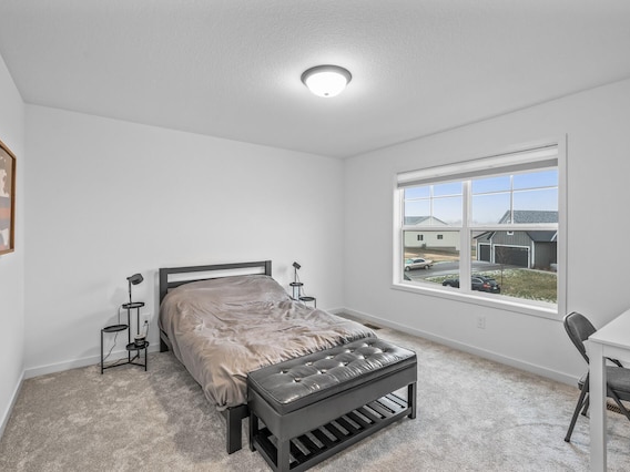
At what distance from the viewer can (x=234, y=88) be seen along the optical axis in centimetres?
260

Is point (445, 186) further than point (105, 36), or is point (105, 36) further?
point (445, 186)

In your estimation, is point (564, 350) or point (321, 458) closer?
point (321, 458)

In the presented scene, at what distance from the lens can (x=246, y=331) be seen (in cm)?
267

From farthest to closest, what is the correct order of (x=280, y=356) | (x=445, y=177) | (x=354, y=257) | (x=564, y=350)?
(x=354, y=257) > (x=445, y=177) > (x=564, y=350) > (x=280, y=356)

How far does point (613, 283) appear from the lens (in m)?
2.50

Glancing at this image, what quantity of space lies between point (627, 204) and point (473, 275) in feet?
4.93

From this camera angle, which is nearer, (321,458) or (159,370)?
(321,458)

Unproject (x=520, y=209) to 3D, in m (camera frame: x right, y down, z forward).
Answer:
(2.05, -0.26, 3.22)

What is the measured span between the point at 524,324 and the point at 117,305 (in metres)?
4.01

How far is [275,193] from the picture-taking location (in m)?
4.48

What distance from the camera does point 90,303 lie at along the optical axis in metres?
3.22

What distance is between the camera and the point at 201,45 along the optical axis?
2.01 meters

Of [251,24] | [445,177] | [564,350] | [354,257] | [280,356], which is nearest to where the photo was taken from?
[251,24]

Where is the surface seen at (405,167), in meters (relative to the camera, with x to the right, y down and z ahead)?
(1.16, -0.87, 4.13)

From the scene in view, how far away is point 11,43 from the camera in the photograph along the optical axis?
2008 mm

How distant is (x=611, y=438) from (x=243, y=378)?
2.34 metres

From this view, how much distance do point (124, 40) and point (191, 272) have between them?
7.92 ft

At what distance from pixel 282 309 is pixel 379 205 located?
2098 millimetres

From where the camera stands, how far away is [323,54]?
209cm

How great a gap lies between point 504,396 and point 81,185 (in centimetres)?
421

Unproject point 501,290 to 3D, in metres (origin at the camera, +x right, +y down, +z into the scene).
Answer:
(1.98, 0.58, 3.42)

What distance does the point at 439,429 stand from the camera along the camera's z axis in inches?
84.8
